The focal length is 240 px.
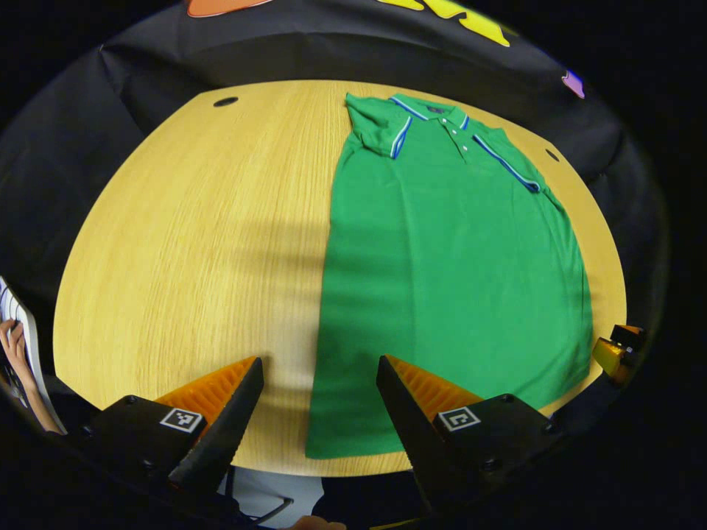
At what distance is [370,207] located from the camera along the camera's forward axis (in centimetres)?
21.4

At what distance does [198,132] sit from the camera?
0.261m

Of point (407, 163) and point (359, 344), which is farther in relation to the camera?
point (407, 163)

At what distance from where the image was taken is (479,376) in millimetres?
156

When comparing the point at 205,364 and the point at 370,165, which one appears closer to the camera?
the point at 205,364

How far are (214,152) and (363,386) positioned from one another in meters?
0.339

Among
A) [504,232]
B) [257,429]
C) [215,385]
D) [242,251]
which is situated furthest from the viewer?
[504,232]

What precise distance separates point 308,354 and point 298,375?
0.77 inches

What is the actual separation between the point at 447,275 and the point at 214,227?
0.214 m

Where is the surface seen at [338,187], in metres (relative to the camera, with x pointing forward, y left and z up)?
(0.223, 0.013, 0.088)

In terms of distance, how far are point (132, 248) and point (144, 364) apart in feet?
0.440

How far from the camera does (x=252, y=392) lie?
10.8 centimetres

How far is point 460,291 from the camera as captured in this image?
187 mm

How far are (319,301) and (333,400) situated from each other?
8.4 cm

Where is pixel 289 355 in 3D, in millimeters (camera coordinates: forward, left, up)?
(152, 44, -73)

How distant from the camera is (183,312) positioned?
150mm

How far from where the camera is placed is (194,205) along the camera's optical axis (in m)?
0.195

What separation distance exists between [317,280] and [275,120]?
0.999 ft

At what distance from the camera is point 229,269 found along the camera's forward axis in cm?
17.2

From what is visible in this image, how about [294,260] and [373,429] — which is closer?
[373,429]

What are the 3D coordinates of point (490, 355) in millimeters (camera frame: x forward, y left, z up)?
(164, -121, -86)

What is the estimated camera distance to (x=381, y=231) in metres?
0.203

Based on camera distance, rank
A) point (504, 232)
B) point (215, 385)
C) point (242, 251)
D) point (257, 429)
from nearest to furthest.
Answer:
point (215, 385) → point (257, 429) → point (242, 251) → point (504, 232)
